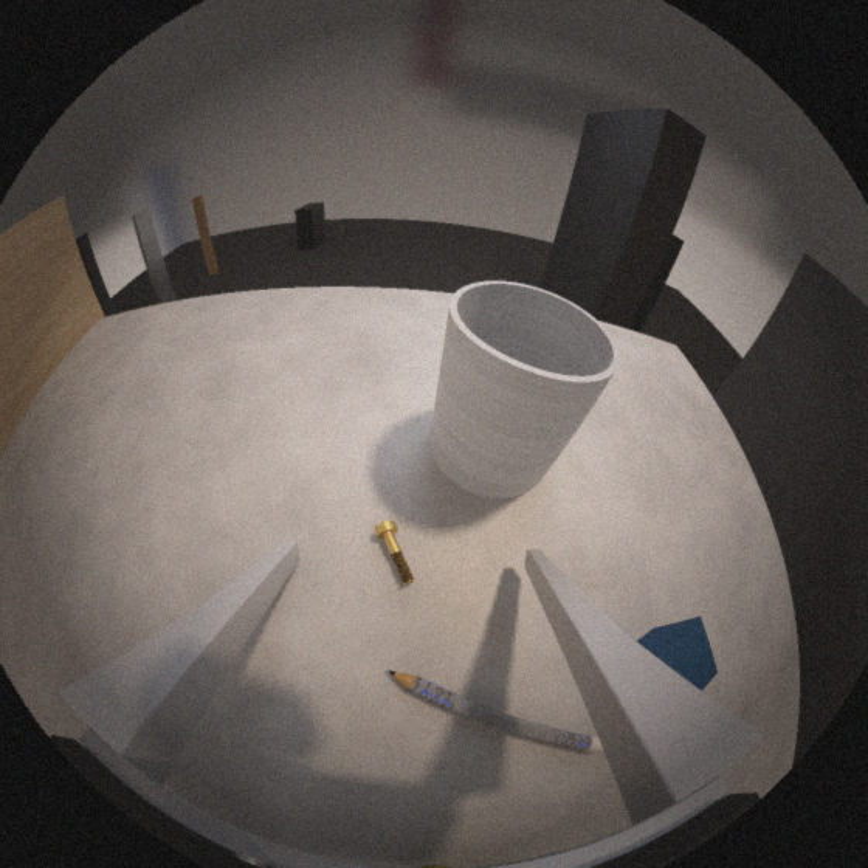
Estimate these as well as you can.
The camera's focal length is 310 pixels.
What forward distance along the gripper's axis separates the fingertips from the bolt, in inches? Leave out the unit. 0.4
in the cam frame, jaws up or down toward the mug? up
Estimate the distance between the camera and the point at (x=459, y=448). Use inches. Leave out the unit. 5.8
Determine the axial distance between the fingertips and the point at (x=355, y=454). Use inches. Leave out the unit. 2.0
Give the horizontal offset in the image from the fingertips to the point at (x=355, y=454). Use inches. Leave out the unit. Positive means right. -1.4
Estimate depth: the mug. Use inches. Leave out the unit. 4.3
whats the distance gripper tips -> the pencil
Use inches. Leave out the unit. 3.4
